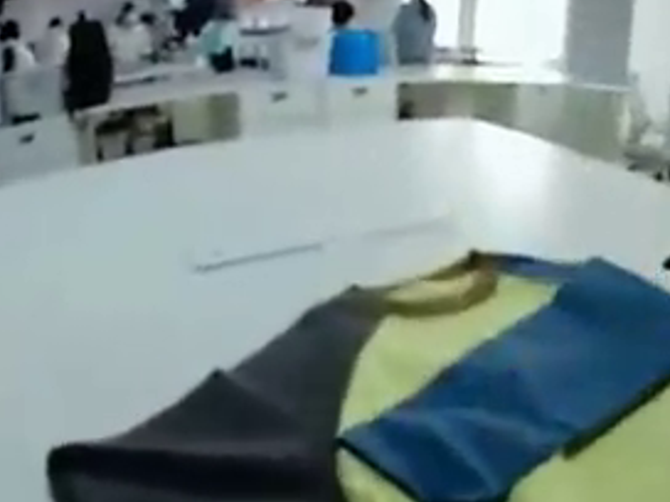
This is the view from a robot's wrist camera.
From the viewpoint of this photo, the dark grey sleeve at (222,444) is 264 millimetres away.
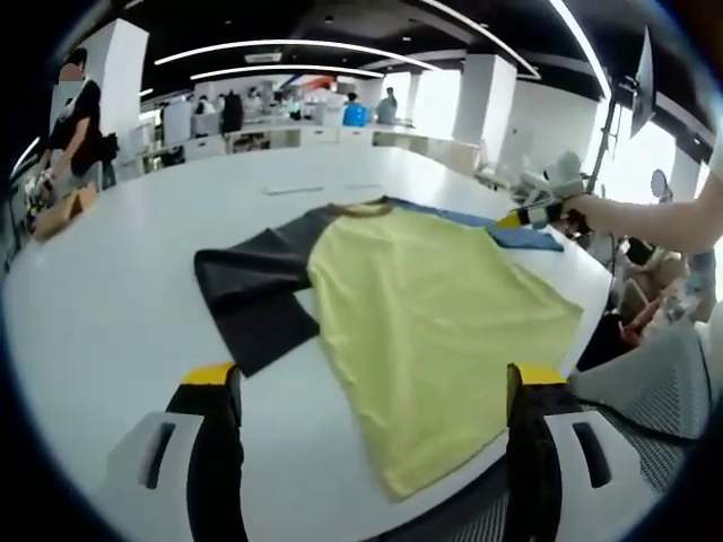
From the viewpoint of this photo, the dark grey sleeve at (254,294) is 245 millimetres away.
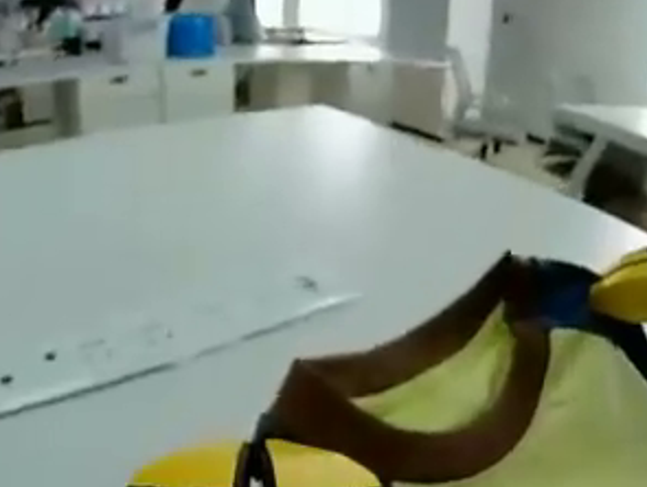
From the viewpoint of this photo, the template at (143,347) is 278 millimetres away.
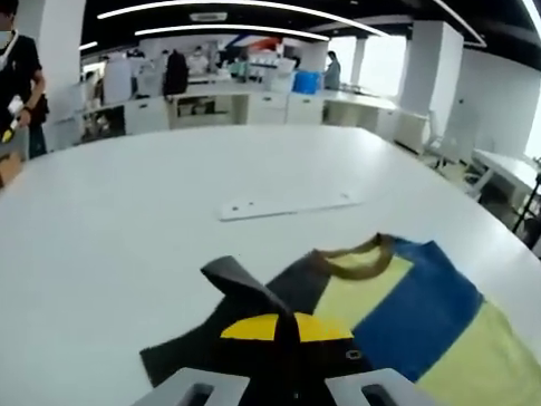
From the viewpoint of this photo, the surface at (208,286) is 273 millimetres away.
